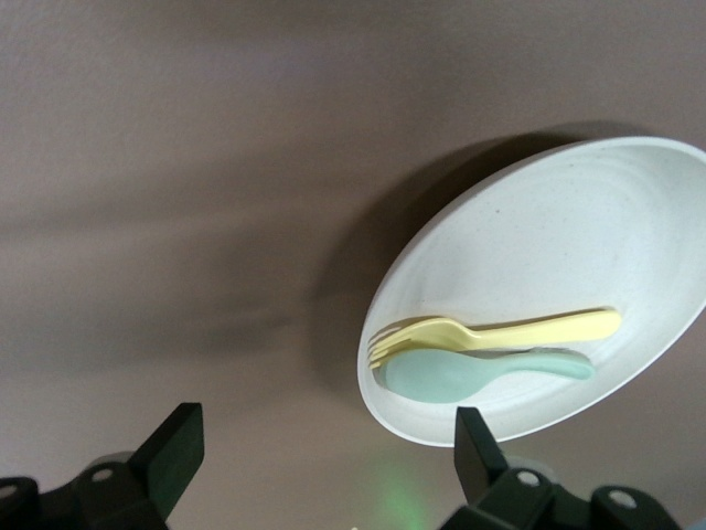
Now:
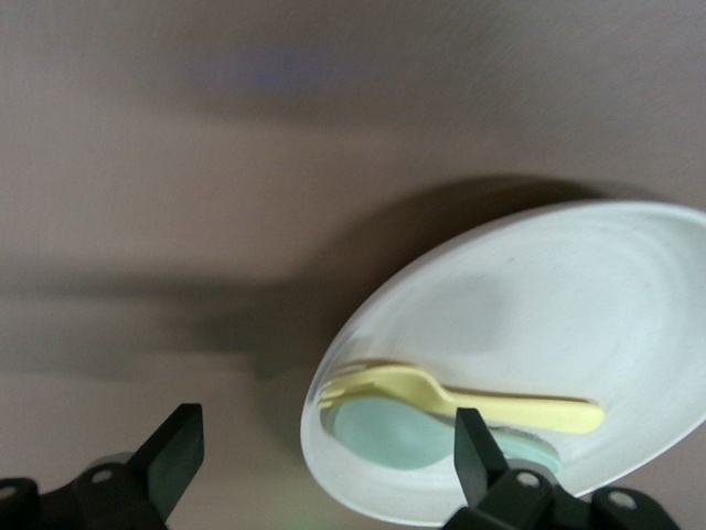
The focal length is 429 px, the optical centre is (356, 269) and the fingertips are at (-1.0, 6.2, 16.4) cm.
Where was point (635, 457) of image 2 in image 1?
[657, 346]
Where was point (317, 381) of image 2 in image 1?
[363, 348]
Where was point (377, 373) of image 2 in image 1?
[411, 330]
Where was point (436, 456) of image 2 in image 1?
[477, 386]
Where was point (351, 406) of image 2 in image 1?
[396, 362]
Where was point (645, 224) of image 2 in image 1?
[606, 152]
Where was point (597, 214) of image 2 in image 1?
[561, 157]
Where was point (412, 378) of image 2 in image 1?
[441, 327]
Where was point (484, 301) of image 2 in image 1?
[485, 250]
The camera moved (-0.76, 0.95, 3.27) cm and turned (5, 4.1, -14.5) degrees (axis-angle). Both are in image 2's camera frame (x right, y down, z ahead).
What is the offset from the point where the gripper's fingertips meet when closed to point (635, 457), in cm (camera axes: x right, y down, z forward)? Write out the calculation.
Same point in image 1: (657, 346)
Lens distortion: small
Without the rotation = (657, 346) rotated by (-5, -4.1, 14.5) degrees = (588, 449)
Shift in x = 588 - 635 = -47 px
Pixels from centre = 588 - 356 = 232 px
Depth = (focal length * move right - pixels from centre * move ahead) / shift = (429 * (-0.76) - 232 * 3.27) / (-47) = (-326.04 - 758.64) / (-47) = -1084.68 / (-47) = 23.1 cm
Right of the camera ~ 15.3 cm
Down from the camera ~ 10.2 cm
From the fingertips = (right, down, depth) - fingertips = (15.3, 10.2, 23.1) - (-1.0, 6.2, 16.4) = (16.3, 4.0, 6.7) cm
Between the fingers? no
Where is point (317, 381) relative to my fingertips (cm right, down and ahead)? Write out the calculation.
Same point in image 1: (363, 348)
Lens distortion: small
Without the rotation = (363, 348) rotated by (-5, -4.1, 14.5) degrees = (307, 383)
Shift in x = 307 - 317 = -10 px
Pixels from centre = 307 - 356 = -49 px
Depth = (focal length * move right - pixels from centre * move ahead) / shift = (429 * (-0.76) - (-49) * 3.27) / (-10) = (-326.04 - (-160.23)) / (-10) = -165.81 / (-10) = 16.6 cm
Right of the camera = (x - centre x) * depth / focal length = (317 - 356) * 16.6 / 429 = -1.5 cm
Down from the camera = (y - centre y) * depth / focal length = (381 - 269) * 16.6 / 429 = 4.3 cm
From the fingertips = (right, down, depth) - fingertips = (-1.5, 4.3, 16.6) - (-1.0, 6.2, 16.4) = (-0.5, -1.9, 0.2) cm
Between the fingers? no
